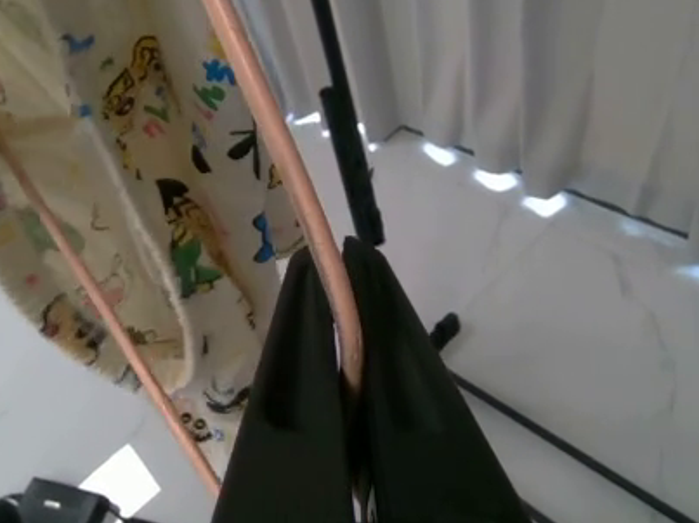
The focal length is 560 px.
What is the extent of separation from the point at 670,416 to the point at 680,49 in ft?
2.246

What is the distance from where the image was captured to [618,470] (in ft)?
3.496

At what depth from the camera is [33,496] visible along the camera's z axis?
1.173m

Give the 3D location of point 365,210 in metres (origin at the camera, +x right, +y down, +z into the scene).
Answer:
(0.020, -0.077, 0.863)

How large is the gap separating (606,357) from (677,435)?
18.9cm

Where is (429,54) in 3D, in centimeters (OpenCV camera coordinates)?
(21.1, -56.4, 156.9)

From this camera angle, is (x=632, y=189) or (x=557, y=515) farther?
(x=632, y=189)

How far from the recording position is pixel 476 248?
147.2 centimetres

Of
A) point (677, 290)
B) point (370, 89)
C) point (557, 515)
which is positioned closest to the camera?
point (557, 515)

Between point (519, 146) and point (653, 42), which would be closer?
point (653, 42)

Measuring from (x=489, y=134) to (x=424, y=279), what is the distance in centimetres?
44.3

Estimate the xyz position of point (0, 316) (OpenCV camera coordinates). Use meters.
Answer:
(-1.072, 0.167, 1.607)

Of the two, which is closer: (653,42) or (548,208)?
(653,42)

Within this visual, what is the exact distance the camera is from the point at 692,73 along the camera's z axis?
3.639ft

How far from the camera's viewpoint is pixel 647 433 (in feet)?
3.605

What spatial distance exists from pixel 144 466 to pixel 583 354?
986 mm

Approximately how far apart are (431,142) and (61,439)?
1332 mm

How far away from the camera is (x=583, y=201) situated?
1.498 m

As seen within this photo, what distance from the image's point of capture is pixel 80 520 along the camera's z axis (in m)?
1.116

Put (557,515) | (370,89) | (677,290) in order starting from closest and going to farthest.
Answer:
(557,515) → (677,290) → (370,89)

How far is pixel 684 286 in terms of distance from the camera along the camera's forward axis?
1.285 m

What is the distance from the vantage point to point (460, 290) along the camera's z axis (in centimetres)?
139.5

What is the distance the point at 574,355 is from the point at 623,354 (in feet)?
0.300
